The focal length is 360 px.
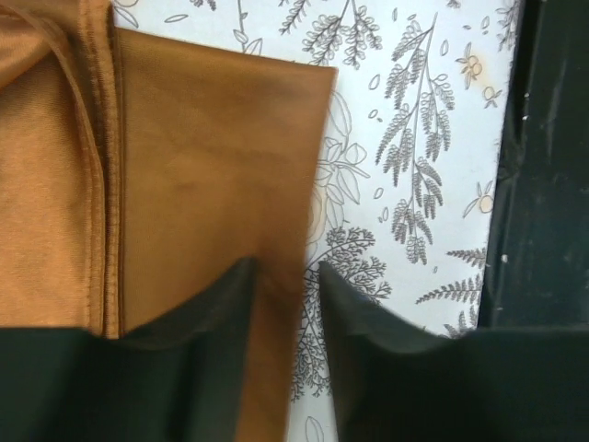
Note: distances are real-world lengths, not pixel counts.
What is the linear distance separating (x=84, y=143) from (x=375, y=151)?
11.7cm

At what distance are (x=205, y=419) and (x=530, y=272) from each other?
189 millimetres

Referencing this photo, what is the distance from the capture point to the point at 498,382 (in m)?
0.031

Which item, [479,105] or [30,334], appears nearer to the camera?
[30,334]

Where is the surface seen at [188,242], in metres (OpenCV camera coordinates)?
(-0.040, 0.007, 0.147)

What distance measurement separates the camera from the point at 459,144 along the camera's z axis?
0.550 feet

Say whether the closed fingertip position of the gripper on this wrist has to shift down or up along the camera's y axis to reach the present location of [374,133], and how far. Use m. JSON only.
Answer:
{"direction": "up", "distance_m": 0.057}

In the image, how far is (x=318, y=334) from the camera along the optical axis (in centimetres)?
16.7

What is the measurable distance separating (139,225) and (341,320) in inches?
3.69

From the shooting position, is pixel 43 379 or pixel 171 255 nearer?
pixel 43 379

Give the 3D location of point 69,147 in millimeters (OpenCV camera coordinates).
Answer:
(-80, -28, 131)

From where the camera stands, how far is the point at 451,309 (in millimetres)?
181

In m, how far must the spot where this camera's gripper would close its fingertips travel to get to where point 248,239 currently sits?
0.019

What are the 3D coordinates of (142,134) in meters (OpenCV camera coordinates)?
(-0.055, -0.034, 0.137)

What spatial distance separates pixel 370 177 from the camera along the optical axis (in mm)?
160

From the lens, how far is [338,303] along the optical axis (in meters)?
0.097

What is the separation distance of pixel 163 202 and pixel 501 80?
0.162 metres

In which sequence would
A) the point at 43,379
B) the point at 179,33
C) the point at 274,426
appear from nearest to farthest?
the point at 43,379 → the point at 179,33 → the point at 274,426

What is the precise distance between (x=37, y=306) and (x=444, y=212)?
17.8cm

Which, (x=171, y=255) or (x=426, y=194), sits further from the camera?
(x=426, y=194)

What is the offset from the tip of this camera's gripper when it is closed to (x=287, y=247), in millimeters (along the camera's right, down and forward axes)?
(2, -8, 6)

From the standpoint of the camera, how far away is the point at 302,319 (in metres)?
0.163

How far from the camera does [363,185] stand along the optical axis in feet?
0.526

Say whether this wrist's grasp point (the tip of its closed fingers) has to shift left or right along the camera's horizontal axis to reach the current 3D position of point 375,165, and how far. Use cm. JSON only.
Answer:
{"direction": "right", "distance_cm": 4.1}

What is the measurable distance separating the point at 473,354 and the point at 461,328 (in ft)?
0.567

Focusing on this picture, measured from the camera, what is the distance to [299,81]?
145 mm

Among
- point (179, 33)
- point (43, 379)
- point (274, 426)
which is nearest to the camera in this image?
point (43, 379)
